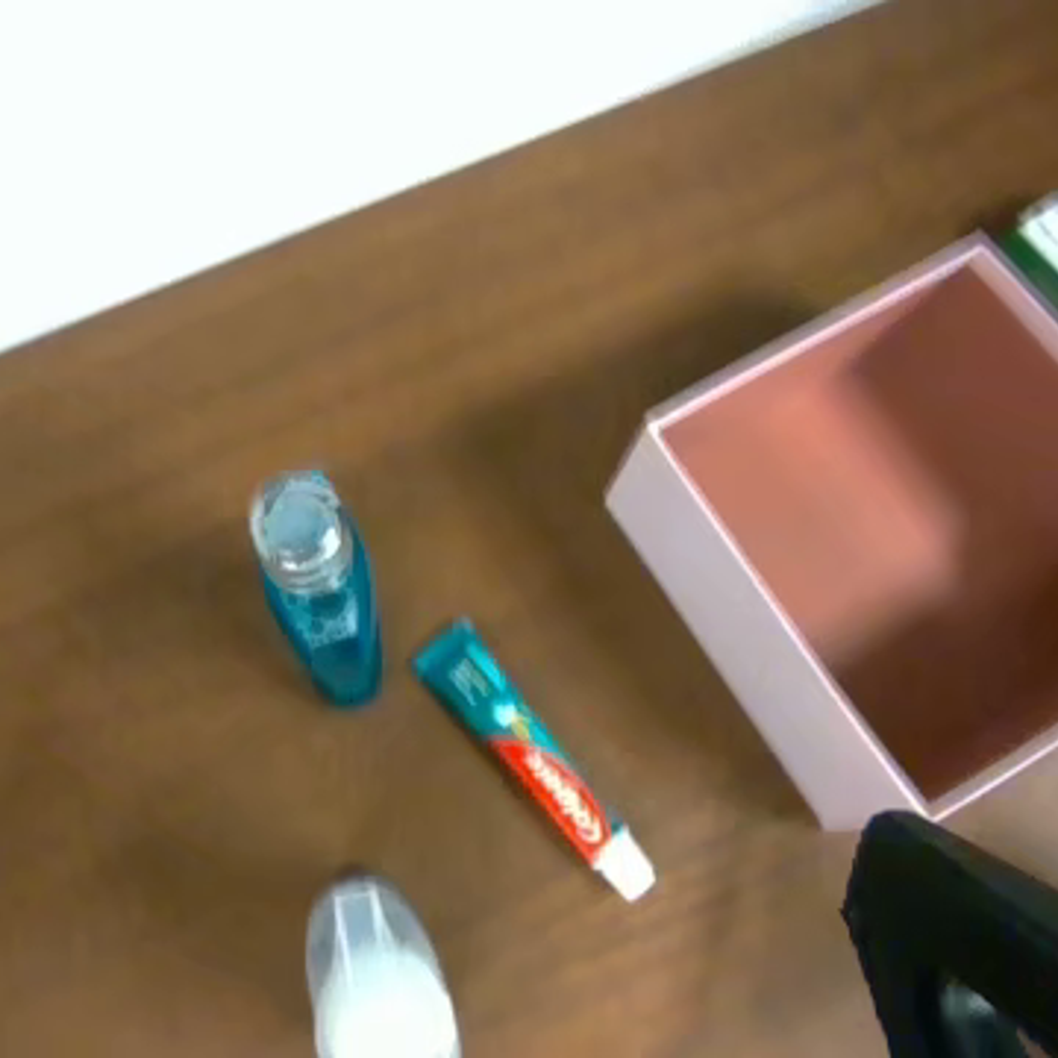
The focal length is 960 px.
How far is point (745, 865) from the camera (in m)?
0.440
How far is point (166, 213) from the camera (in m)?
0.504
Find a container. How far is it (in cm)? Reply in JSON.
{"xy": [944, 548], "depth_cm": 48.8}
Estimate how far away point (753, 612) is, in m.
0.404
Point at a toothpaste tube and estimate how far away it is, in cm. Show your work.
Location: (454, 662)
Opposite edges: (435, 638), (636, 895)
Size in the image = √((636 − 435)² + (895 − 638)²) = 326 px
Real size ≈ 14.8 cm
Distance = focal length × real size ÷ size in the image = 960 × 14.8 ÷ 326 = 43.6 cm
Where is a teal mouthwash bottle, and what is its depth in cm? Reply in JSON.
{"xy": [318, 574], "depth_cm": 31.4}
